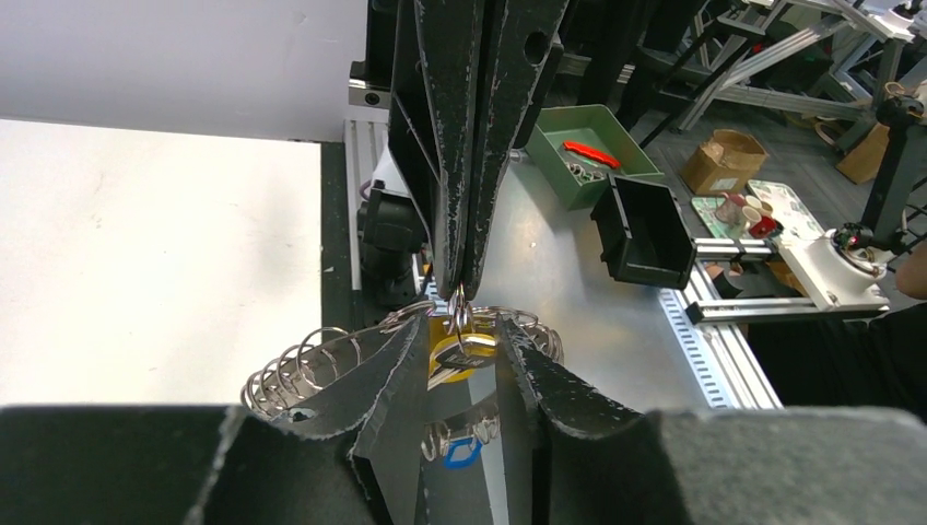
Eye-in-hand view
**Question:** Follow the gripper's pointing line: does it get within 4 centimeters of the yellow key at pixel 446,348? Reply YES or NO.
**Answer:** YES

